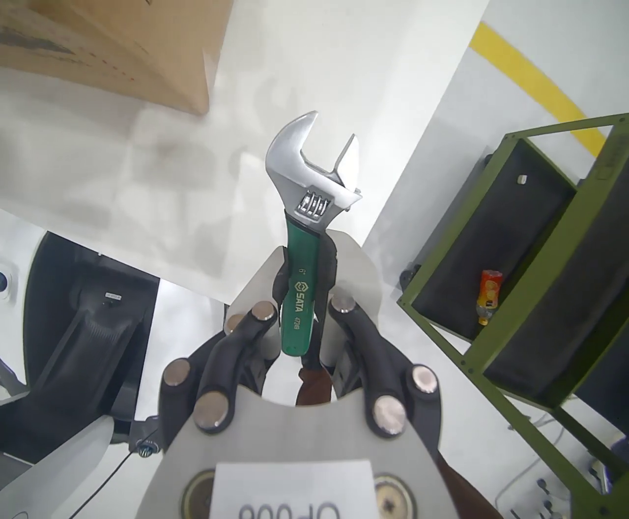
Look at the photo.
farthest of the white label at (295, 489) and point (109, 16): point (109, 16)
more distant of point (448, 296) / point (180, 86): point (448, 296)
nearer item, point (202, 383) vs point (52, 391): point (202, 383)
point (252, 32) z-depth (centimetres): 19
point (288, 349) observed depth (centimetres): 14
